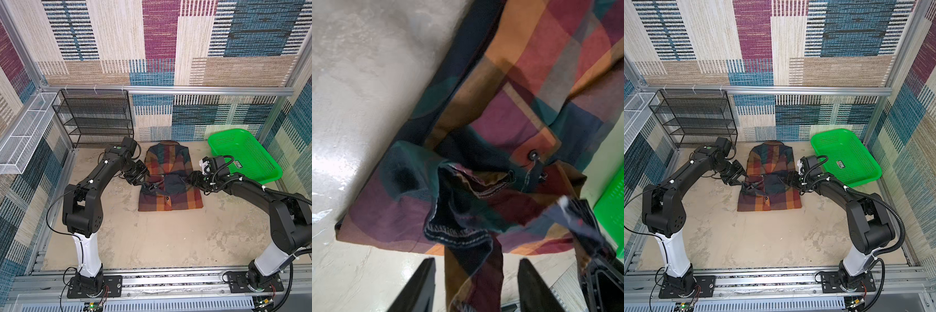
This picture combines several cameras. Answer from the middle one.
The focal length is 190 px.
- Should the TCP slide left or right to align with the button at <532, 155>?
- right
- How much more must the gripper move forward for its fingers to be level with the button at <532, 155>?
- approximately 11.3 centimetres
